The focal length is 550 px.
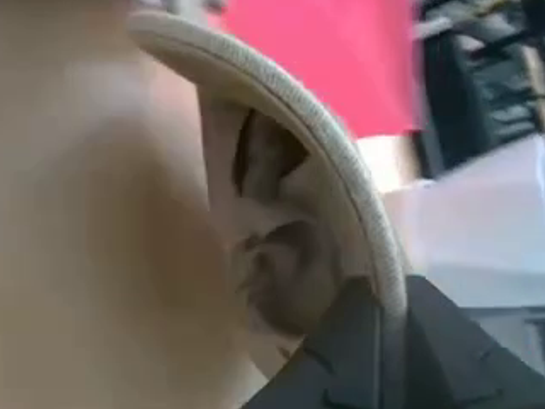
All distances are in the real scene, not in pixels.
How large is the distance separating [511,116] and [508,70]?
0.818 feet

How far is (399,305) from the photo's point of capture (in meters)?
0.089

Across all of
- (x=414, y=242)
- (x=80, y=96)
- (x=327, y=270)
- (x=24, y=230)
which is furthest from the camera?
(x=414, y=242)

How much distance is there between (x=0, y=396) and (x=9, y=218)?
6.0 centimetres

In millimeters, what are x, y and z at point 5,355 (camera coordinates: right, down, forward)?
(-87, 50, 191)

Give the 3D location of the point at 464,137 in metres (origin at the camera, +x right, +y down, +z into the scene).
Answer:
(0.895, -0.313, 2.502)

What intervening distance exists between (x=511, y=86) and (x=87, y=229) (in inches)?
120.86

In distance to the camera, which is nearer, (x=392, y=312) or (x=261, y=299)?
(x=392, y=312)

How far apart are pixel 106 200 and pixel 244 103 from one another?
0.147m

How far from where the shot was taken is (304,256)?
11.9 cm

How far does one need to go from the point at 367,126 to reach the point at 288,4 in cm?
10.8

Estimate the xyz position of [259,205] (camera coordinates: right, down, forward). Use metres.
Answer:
(-0.002, 0.000, 0.123)

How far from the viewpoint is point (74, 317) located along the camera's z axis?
213 millimetres

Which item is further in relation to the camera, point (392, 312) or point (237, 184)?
point (237, 184)

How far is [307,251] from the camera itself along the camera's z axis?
0.118m

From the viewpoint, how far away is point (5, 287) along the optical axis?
19.8 centimetres

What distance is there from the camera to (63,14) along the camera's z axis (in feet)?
0.830

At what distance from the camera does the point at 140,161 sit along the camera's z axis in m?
0.264

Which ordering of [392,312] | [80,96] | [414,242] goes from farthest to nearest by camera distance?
[414,242] > [80,96] > [392,312]

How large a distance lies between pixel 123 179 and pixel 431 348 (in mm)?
203

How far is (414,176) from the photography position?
1.905 ft

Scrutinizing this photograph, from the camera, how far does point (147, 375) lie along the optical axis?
23.0 centimetres

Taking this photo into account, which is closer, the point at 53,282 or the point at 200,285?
the point at 53,282
